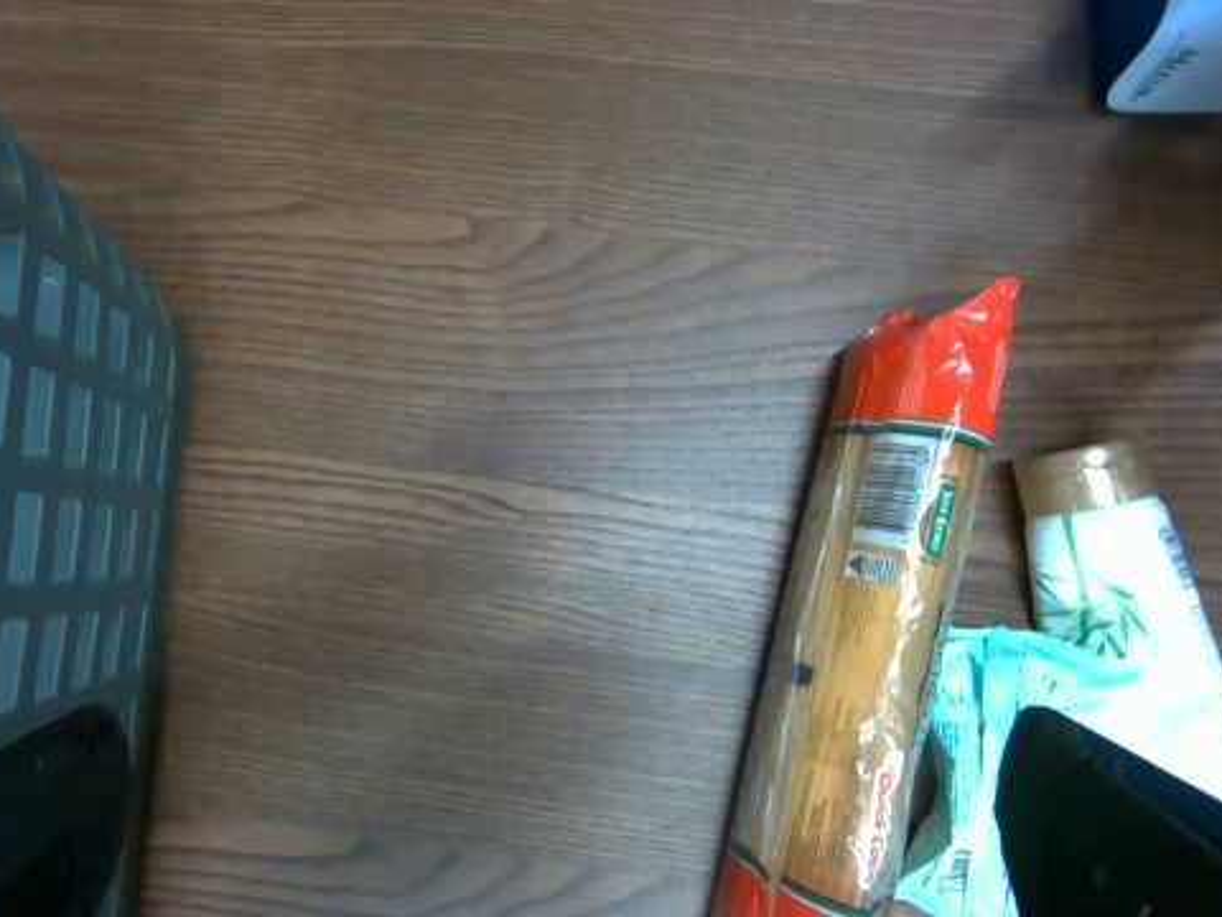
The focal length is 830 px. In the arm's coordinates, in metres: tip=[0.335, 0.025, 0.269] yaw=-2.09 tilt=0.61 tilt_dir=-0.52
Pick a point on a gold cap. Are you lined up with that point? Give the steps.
Gold cap: pixel (1083, 480)
Going straight down, the gripper lands at: (547, 632)
Error right in the image ≈ 0.220 m
Error up in the image ≈ 0.065 m
Image right, in the arm's axes = (cos(yaw), sin(yaw)) = (cos(-2.09), sin(-2.09)) = (-0.496, -0.868)
Image up, in the arm's axes = (-sin(yaw), cos(yaw)) = (0.868, -0.496)
Move = error right × image right + error up × image up = 0.220 × (-0.496, -0.868) + 0.065 × (0.868, -0.496) = (-0.053, -0.223) m
Target = tip + move = (0.335, 0.025) + (-0.053, -0.223) = (0.282, -0.198) m
Distance to move = √((-0.053)² + (-0.223)²) = 0.229 m
Lined up (within 0.02 m)? 0.229 ≥ 0.02, so no
